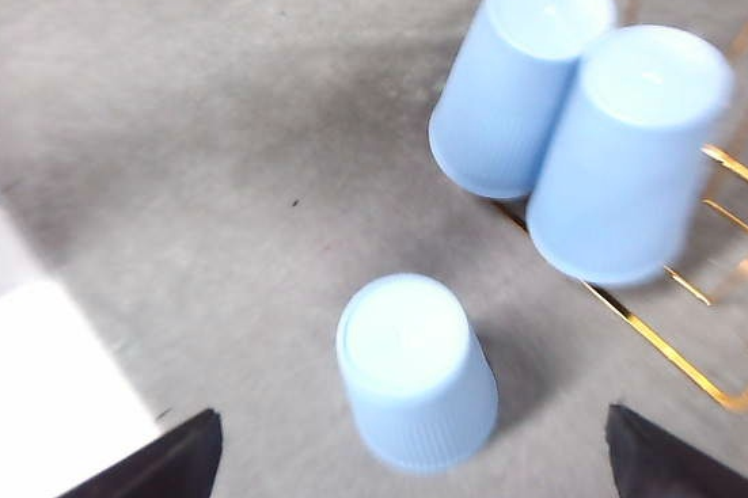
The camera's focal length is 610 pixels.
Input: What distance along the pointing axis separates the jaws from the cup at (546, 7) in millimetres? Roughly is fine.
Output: 189 millimetres more.
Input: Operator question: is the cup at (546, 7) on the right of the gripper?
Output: yes
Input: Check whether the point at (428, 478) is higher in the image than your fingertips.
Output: No.
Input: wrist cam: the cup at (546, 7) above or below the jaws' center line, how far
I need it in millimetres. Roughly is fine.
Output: I'd say 86 millimetres up.
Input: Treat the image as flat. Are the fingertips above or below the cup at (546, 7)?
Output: The fingertips appear below the cup at (546, 7) in the image.
